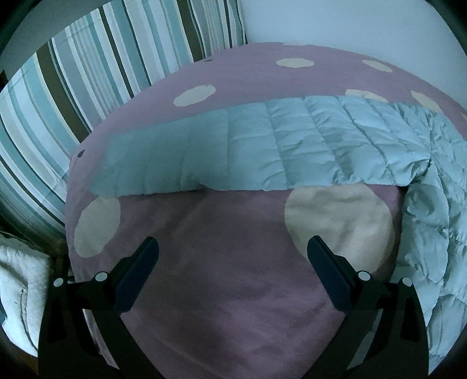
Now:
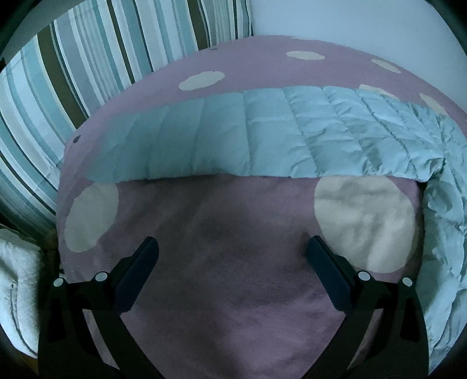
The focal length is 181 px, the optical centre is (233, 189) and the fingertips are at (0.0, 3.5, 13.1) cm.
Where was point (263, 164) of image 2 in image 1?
[239, 180]
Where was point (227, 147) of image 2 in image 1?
[209, 165]
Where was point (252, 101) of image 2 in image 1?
[234, 118]
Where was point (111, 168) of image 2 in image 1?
[112, 183]
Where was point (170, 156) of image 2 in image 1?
[162, 173]
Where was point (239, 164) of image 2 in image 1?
[219, 180]
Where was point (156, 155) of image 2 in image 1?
[151, 172]
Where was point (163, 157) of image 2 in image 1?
[156, 173]
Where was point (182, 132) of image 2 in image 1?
[172, 150]
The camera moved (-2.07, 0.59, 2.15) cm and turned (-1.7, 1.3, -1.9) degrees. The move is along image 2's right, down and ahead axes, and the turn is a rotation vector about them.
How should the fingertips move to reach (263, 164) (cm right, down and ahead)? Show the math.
Same point in image 1: (239, 180)
Lens distortion: small
Corrected for the turn = (239, 180) rotated by (1.7, -1.3, 1.9) degrees = (235, 175)
Shift in x = 235 - 263 = -28 px
Pixels from centre = 235 - 233 = 2 px
Depth = (focal length · move right - pixels from centre · move ahead) / shift = (181 · (-2.07) - 2 · 2.15) / (-28) = (-374.67 - 4.3) / (-28) = -378.97 / (-28) = 13.5 cm
Right of the camera = (x - centre x) · depth / focal length = (263 - 233) · 13.5 / 181 = 2.2 cm
Down from the camera = (y - centre y) · depth / focal length = (164 - 189) · 13.5 / 181 = -1.9 cm
Offset = (right, down, depth) - fingertips = (2.2, -1.9, 13.5) - (0.0, 3.5, 13.1) = (2.2, -5.4, 0.4) cm
If I closed now, would that point be between the fingertips? no
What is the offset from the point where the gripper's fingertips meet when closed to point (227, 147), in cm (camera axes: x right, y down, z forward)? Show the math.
Same point in image 1: (209, 165)
Lens distortion: small
Corrected for the turn = (209, 165) rotated by (1.7, -1.3, 1.9) degrees = (206, 159)
Shift in x = 206 - 227 = -21 px
Pixels from centre = 206 - 233 = -27 px
Depth = (focal length · move right - pixels from centre · move ahead) / shift = (181 · (-2.07) - (-27) · 2.15) / (-21) = (-374.67 - (-58.05)) / (-21) = -316.62 / (-21) = 15.1 cm
Right of the camera = (x - centre x) · depth / focal length = (227 - 233) · 15.1 / 181 = -0.5 cm
Down from the camera = (y - centre y) · depth / focal length = (147 - 189) · 15.1 / 181 = -3.5 cm
Offset = (right, down, depth) - fingertips = (-0.5, -3.5, 15.1) - (0.0, 3.5, 13.1) = (-0.5, -7.0, 2.0) cm
If I closed now, would that point be between the fingertips? no
